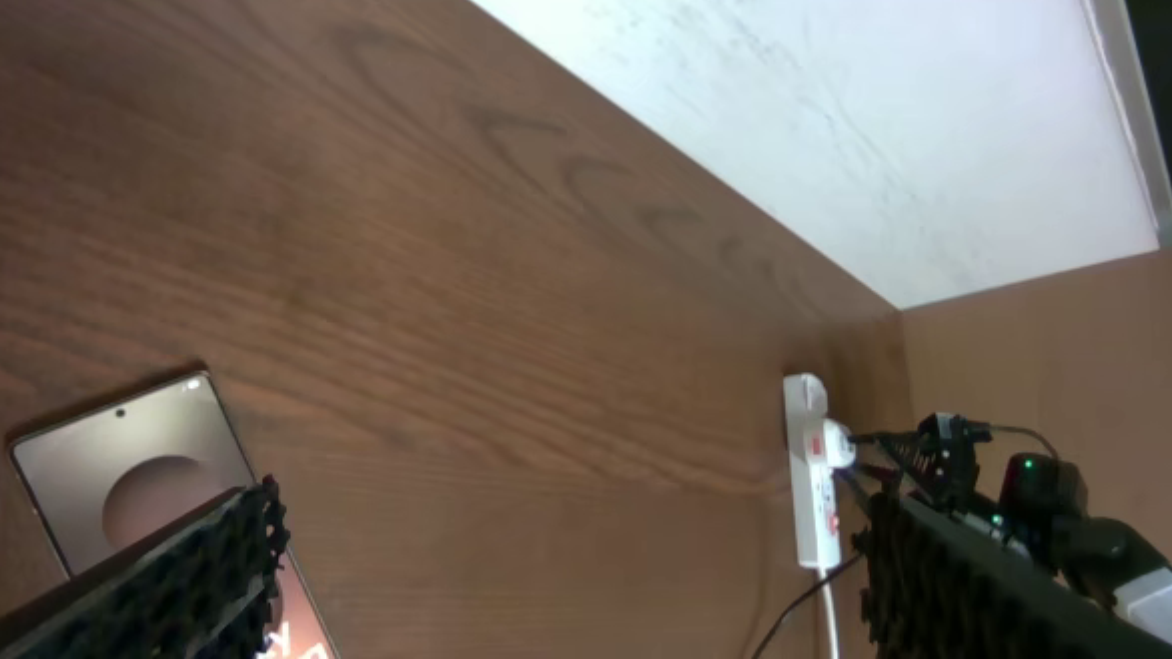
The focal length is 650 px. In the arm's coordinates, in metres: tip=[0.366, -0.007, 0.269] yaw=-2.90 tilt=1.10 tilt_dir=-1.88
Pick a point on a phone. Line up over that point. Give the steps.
Phone: pixel (123, 467)
Where the gripper would land: (104, 552)
Error right in the picture ~ -0.003 m
Error up in the picture ~ 0.035 m
Picture right, in the arm's axes = (cos(yaw), sin(yaw)) = (cos(-2.90), sin(-2.90)) = (-0.971, -0.239)
Picture up, in the arm's axes = (-sin(yaw), cos(yaw)) = (0.239, -0.971)
Move = error right * picture right + error up * picture up = -0.003 * (-0.971, -0.239) + 0.035 * (0.239, -0.971) = (0.011, -0.033) m
New position = tip + move = (0.366, -0.007) + (0.011, -0.033) = (0.377, -0.040) m
Length of the move = sqrt(0.011**2 + (-0.033)**2) = 0.035 m
Lined up already (within 0.02 m)? 0.035 >= 0.02, so no
